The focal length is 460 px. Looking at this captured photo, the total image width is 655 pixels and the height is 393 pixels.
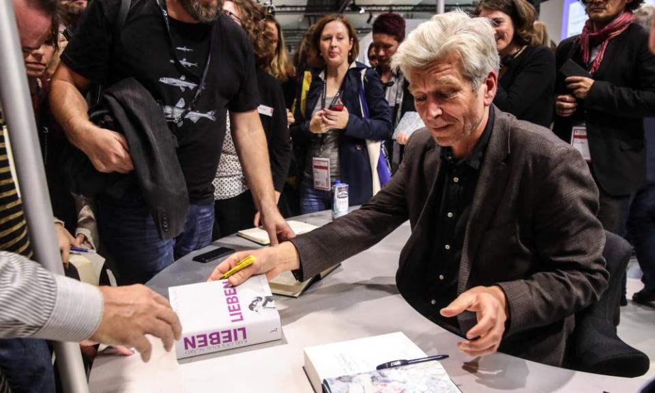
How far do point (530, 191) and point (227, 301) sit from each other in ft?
2.66

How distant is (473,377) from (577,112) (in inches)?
79.0

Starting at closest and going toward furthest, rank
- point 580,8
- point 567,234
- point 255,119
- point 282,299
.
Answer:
point 567,234, point 282,299, point 255,119, point 580,8

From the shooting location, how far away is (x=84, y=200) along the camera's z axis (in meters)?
2.16

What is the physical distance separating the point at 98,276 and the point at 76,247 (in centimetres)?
17

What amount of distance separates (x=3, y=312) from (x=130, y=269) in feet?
3.31

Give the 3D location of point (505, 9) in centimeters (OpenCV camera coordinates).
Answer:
(97, -101, 252)

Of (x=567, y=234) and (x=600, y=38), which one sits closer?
(x=567, y=234)

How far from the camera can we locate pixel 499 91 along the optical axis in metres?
2.53

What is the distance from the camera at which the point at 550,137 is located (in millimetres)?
1235

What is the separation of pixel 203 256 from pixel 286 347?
0.68m

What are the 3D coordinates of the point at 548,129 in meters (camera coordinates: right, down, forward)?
(0.62, -0.19, 1.30)

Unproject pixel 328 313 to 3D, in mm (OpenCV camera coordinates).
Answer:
(3, 316, 1255)

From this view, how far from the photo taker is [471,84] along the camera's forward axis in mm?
1258

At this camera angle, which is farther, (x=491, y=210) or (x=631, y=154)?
(x=631, y=154)

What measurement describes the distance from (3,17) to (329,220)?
5.49 ft

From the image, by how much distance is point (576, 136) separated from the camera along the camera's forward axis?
2465mm

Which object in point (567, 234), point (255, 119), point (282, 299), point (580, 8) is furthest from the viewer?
point (580, 8)

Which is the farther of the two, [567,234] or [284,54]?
[284,54]

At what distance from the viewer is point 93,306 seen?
2.24ft

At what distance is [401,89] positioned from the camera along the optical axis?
10.8 ft

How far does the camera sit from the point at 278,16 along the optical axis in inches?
559

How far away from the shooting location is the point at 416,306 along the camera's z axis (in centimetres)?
143
